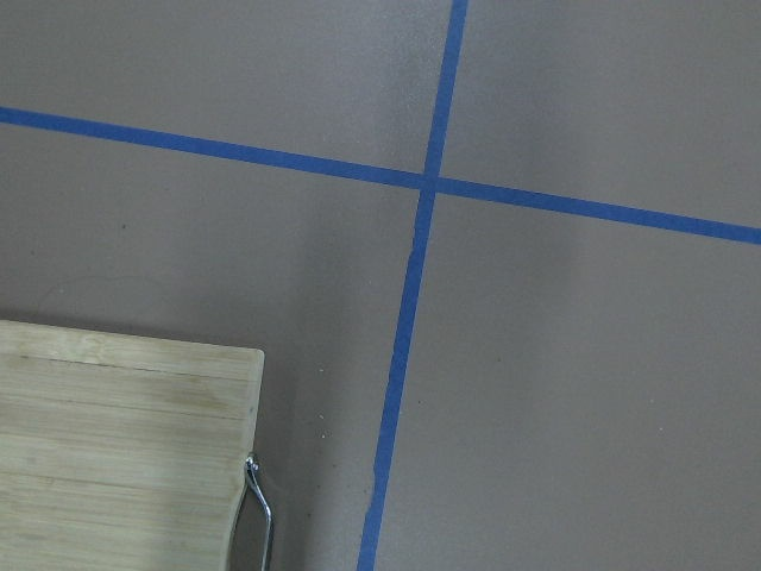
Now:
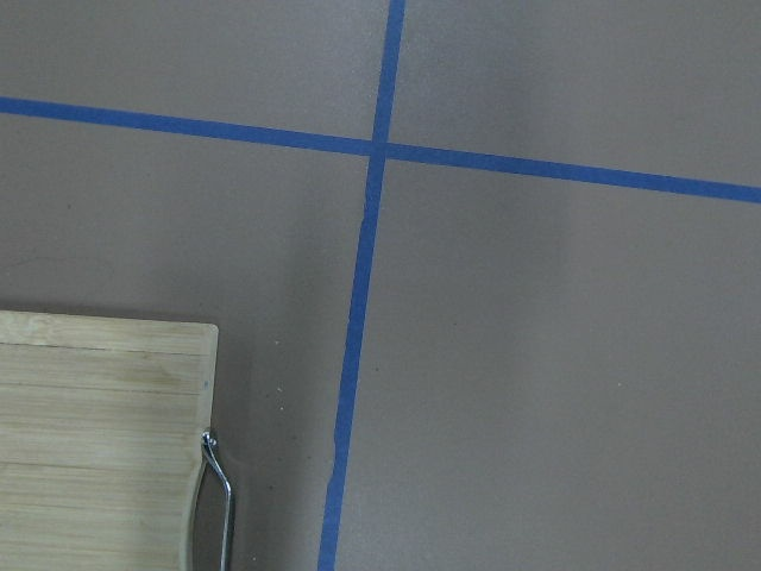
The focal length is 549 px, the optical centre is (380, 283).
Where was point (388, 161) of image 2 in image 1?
[438, 195]
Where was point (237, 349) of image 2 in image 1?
[282, 375]
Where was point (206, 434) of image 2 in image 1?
[249, 459]
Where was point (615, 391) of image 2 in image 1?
[656, 435]
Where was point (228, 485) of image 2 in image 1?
[269, 511]
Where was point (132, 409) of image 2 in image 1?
[178, 431]
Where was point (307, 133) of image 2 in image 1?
[359, 164]
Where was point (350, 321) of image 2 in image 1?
[394, 353]
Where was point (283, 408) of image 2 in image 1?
[325, 436]
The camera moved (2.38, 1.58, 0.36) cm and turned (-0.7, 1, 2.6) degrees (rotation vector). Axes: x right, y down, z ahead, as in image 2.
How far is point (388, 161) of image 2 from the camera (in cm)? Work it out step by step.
In image 1: (438, 195)
Lens distortion: small
Corrected for the turn = (438, 195) rotated by (0.7, -1, -2.6) degrees = (424, 186)
Parallax in x = 424 - 388 = 36 px
Pixels from centre = 424 - 380 = 44 px
Depth = (focal length * move right - pixels from centre * move ahead) / parallax = (549 * 2.38 - 44 * 0.36) / 36 = (1306.62 - 15.84) / 36 = 1290.78 / 36 = 35.9 cm
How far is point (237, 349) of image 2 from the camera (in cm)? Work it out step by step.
In image 1: (282, 375)
Lens distortion: small
Corrected for the turn = (282, 375) rotated by (0.7, -1, -2.6) degrees = (276, 373)
Parallax in x = 276 - 237 = 39 px
Pixels from centre = 276 - 380 = -104 px
Depth = (focal length * move right - pixels from centre * move ahead) / parallax = (549 * 2.38 - (-104) * 0.36) / 39 = (1306.62 - (-37.44)) / 39 = 1344.06 / 39 = 34.5 cm
